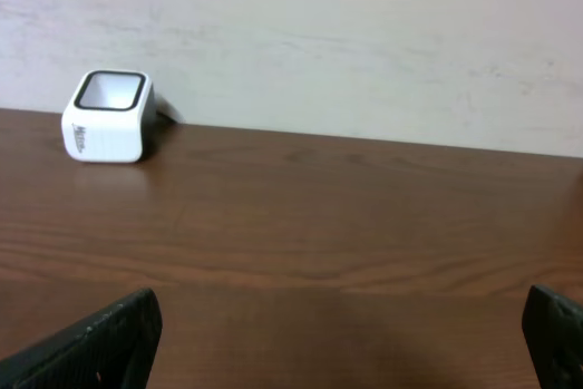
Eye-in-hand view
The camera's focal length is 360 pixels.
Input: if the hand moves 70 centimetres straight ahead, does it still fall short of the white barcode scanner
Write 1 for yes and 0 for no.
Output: 0
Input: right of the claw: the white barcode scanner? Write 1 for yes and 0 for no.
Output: 0
